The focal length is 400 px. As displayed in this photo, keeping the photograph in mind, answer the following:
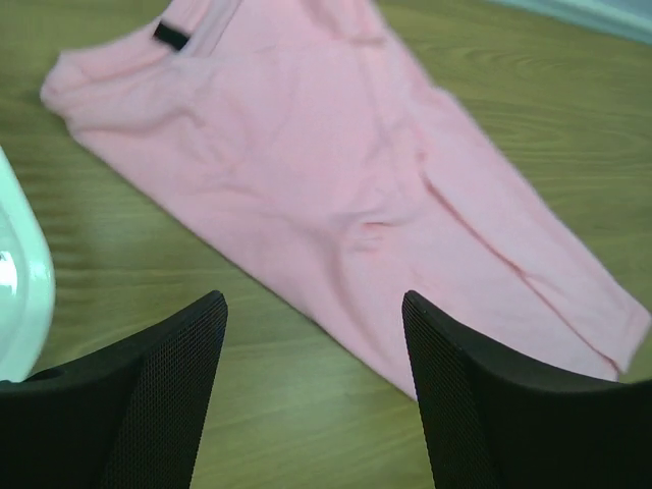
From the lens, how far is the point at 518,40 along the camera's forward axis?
438 millimetres

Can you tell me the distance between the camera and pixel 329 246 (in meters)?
0.325

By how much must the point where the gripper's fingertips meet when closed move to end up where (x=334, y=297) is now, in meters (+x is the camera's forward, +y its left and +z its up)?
(0.180, -0.010, -0.023)

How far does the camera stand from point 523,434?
5.9 cm

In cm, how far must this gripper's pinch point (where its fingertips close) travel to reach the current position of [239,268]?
16.4

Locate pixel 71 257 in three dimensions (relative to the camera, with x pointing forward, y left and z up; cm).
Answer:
(25.6, 16.7, -0.4)

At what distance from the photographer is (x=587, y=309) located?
47.0 cm

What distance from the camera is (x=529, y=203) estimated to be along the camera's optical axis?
43.4 centimetres

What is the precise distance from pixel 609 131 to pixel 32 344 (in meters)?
0.623

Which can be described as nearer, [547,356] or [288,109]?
[288,109]

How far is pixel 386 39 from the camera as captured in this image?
36.4 centimetres

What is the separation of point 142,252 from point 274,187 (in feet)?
0.354

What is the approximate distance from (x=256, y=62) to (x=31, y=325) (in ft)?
0.783

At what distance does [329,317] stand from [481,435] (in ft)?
0.835

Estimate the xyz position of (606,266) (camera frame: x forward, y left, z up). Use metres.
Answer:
(0.491, -0.346, -0.020)

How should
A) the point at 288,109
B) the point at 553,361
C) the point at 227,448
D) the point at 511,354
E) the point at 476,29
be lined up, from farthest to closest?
the point at 553,361 > the point at 476,29 > the point at 288,109 > the point at 227,448 > the point at 511,354

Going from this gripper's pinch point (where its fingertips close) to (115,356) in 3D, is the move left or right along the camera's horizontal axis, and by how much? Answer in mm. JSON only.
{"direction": "left", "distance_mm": 41}

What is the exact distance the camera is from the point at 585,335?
1.534ft

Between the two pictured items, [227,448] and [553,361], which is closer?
[227,448]

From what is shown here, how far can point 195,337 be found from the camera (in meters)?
0.116

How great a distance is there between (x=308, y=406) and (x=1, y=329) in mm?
211

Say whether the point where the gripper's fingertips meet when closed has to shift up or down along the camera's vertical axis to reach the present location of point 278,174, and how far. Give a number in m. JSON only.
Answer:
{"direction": "up", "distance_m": 0.076}

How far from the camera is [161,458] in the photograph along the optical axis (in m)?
0.094

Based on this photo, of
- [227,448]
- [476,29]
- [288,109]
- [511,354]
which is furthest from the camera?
[476,29]

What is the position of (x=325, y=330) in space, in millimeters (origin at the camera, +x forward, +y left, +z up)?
(329, 3, -66)

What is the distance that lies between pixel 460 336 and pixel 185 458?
8.2 centimetres

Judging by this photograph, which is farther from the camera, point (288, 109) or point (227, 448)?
point (288, 109)
